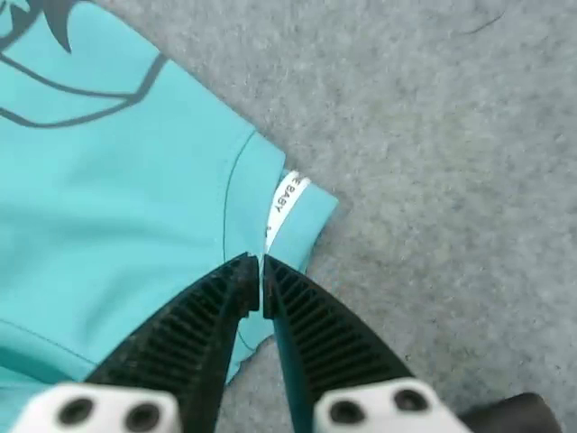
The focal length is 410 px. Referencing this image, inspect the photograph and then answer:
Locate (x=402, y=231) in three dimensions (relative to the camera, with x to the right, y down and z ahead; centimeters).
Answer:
(6.4, 1.1, 22.0)

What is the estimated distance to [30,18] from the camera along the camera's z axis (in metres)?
0.18

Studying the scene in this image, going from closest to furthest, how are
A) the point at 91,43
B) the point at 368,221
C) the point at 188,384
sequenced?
the point at 188,384 → the point at 91,43 → the point at 368,221

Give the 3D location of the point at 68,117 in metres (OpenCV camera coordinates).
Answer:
(-0.095, -0.042, 0.183)

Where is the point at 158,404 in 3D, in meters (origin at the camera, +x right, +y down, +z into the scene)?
(-0.022, 0.035, 0.074)

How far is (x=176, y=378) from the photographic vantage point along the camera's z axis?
0.273 feet

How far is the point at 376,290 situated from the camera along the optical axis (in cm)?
22.0

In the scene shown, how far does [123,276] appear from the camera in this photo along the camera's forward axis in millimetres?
193

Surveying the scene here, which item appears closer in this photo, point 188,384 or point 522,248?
point 188,384

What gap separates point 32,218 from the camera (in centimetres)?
18.4

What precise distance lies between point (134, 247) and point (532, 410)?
0.678 ft

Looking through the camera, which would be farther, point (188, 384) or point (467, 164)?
point (467, 164)

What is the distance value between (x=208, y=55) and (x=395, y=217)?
12.5cm

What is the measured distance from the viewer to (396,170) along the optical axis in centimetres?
21.7

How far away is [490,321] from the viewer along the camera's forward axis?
23.6 cm

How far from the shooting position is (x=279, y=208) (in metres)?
0.20

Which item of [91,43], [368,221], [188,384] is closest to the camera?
[188,384]

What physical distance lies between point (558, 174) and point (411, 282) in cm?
10.7

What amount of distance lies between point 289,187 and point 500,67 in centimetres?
13.3

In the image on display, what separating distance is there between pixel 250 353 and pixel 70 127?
13.5 cm

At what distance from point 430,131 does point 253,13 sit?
0.11 meters

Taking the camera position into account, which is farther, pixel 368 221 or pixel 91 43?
pixel 368 221

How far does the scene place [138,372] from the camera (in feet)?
0.28
